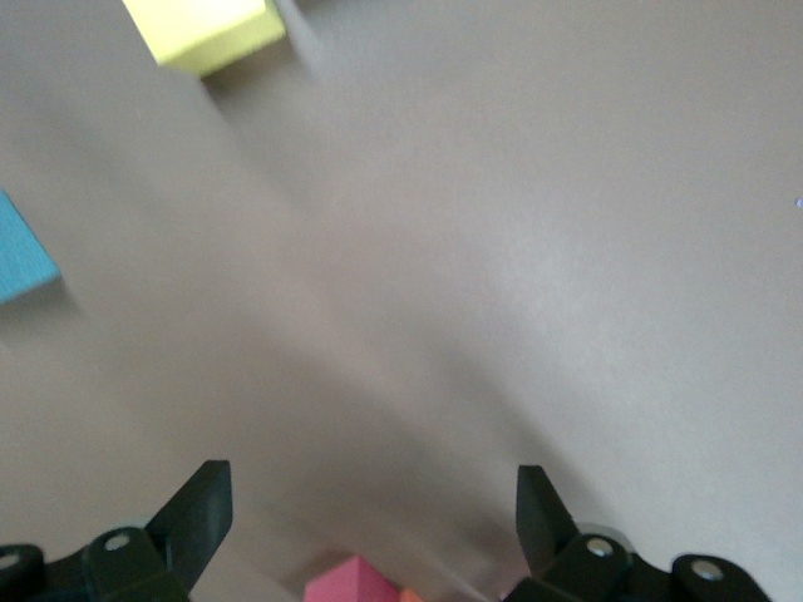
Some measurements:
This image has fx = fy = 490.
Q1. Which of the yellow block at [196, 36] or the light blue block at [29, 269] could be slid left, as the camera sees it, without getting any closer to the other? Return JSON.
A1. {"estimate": "the light blue block"}

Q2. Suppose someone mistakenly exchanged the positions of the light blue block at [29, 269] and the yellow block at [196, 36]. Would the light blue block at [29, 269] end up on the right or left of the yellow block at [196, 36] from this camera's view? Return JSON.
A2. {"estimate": "right"}

